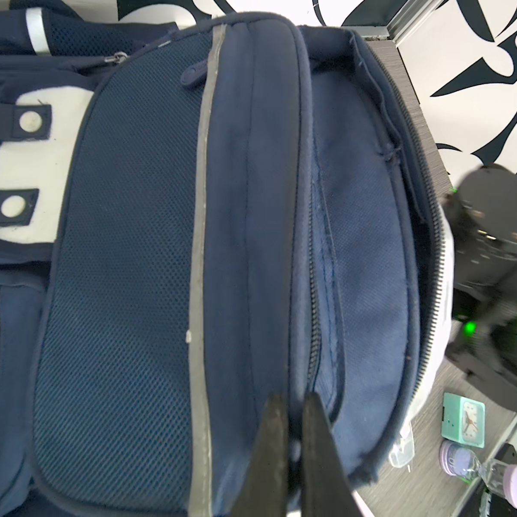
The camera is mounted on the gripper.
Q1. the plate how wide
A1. can't see any plate

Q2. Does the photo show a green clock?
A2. yes

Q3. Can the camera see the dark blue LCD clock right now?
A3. no

